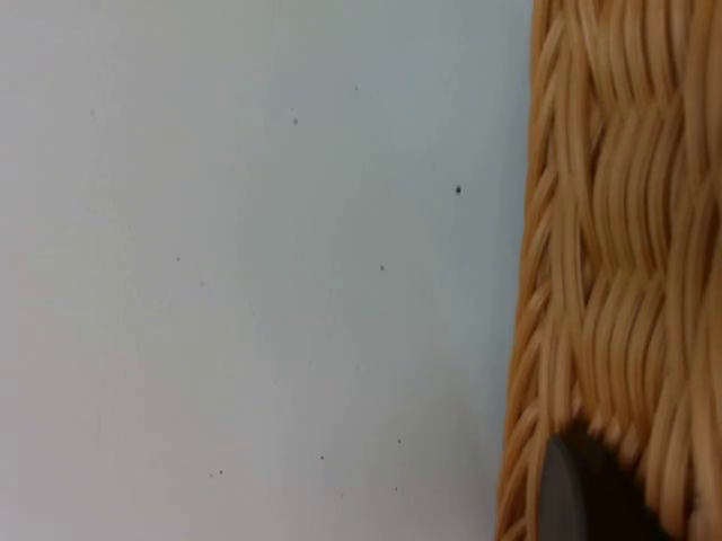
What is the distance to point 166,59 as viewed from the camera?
0.639 feet

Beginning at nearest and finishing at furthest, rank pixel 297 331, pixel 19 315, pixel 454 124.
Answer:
pixel 19 315
pixel 297 331
pixel 454 124

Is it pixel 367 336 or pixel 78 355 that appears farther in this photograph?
pixel 367 336

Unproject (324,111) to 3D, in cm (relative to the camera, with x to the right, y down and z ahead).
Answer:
(-1.3, -5.4, 21.8)

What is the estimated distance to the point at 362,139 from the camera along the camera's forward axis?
0.223m

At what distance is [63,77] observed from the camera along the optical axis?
0.181 m

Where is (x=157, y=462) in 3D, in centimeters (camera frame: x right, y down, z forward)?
(-5.4, 4.7, 18.2)

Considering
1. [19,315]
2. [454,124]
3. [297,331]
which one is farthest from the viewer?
[454,124]

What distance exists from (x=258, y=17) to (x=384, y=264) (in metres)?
0.084

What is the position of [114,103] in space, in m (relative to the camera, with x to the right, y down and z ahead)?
(-0.067, -0.048, 0.186)

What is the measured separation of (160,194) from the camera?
0.622 ft

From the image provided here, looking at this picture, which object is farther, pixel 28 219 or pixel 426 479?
pixel 426 479

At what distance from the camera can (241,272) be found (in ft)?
0.651

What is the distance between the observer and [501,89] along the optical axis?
25.4cm

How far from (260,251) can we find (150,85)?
0.054 metres

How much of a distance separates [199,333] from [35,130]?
6.6 cm

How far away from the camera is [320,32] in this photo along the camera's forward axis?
220 millimetres

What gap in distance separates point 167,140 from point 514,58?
136 millimetres

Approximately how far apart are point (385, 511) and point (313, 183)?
103 mm

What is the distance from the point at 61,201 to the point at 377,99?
10.3 centimetres

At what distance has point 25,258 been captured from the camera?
0.171 metres

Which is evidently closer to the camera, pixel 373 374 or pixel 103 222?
pixel 103 222

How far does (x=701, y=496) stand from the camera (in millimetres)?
104
